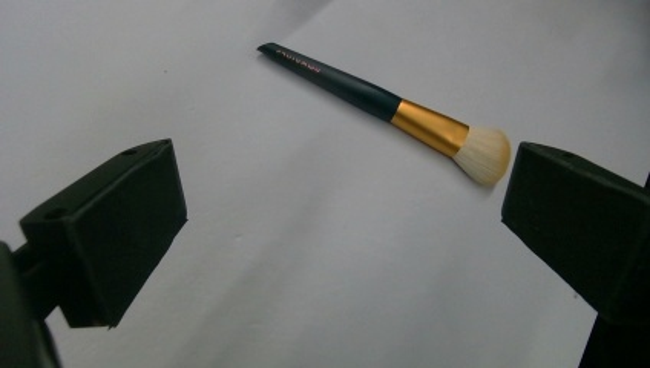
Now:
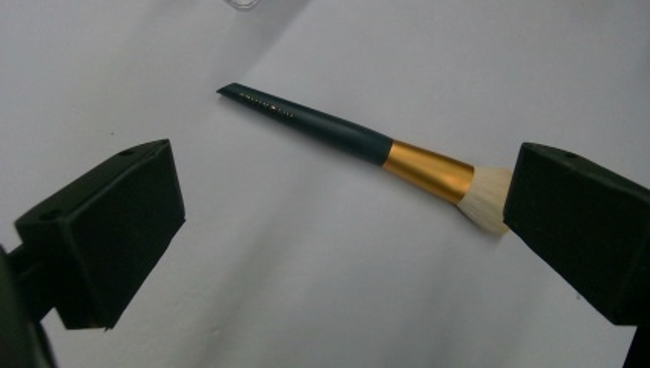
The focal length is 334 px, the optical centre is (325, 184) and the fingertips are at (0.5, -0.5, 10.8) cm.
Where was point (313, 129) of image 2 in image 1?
[336, 85]
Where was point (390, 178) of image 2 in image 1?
[396, 132]
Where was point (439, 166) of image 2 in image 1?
[439, 123]
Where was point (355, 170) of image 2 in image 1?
[367, 125]
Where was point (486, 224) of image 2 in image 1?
[479, 174]
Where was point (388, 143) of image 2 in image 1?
[397, 101]
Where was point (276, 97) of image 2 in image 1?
[307, 57]
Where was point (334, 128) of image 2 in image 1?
[354, 85]
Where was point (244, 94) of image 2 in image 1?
[280, 51]
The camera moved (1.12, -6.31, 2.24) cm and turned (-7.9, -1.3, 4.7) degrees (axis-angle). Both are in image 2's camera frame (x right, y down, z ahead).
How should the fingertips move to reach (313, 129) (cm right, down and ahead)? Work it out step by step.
Match in image 1: (336, 85)
Lens distortion: small
Corrected for the turn = (336, 85) rotated by (7.9, 1.3, -4.7) degrees = (334, 31)
Disparity in y = 31 - 129 = -98 px
Pixels from centre = 31 - 184 = -153 px
Depth = (focal length * move down - pixels from centre * move ahead) / disparity = (334 * (-6.31) - (-153) * 2.24) / (-98) = (-2107.54 - (-342.72)) / (-98) = -1764.82 / (-98) = 18.0 cm
Right of the camera = (x - centre x) * depth / focal length = (313 - 325) * 18.0 / 334 = -0.6 cm
Down from the camera = (y - centre y) * depth / focal length = (129 - 184) * 18.0 / 334 = -3.0 cm
Offset = (right, down, depth) - fingertips = (-0.6, -3.0, 18.0) - (0.5, -0.5, 10.8) = (-1.1, -2.5, 7.2) cm
Would the fingertips close on that exact spot? no
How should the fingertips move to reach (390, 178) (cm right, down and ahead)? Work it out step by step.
Match in image 1: (396, 132)
Lens distortion: small
Corrected for the turn = (396, 132) rotated by (7.9, 1.3, -4.7) degrees = (400, 77)
Disparity in y = 77 - 178 = -101 px
Pixels from centre = 77 - 184 = -107 px
Depth = (focal length * move down - pixels from centre * move ahead) / disparity = (334 * (-6.31) - (-107) * 2.24) / (-101) = (-2107.54 - (-239.68)) / (-101) = -1867.86 / (-101) = 18.5 cm
Right of the camera = (x - centre x) * depth / focal length = (390 - 325) * 18.5 / 334 = 3.6 cm
Down from the camera = (y - centre y) * depth / focal length = (178 - 184) * 18.5 / 334 = -0.3 cm
Offset = (right, down, depth) - fingertips = (3.6, -0.3, 18.5) - (0.5, -0.5, 10.8) = (3.1, 0.2, 7.7) cm
Would the fingertips close on that exact spot? no
